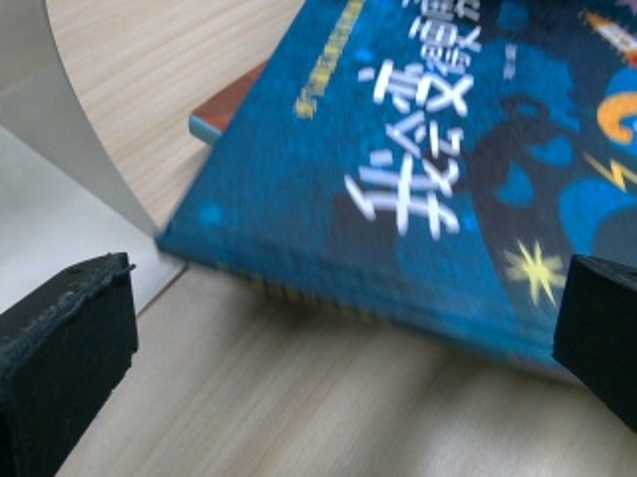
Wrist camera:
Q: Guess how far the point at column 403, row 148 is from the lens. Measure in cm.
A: ~13.5 cm
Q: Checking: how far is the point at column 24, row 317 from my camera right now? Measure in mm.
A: ~59 mm
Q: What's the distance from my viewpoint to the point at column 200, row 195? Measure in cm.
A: ~12.4 cm
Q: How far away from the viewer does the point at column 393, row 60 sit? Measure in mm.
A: ~168 mm
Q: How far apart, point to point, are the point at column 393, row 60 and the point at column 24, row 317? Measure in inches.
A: ~6.0 in
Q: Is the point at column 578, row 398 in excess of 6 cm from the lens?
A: yes
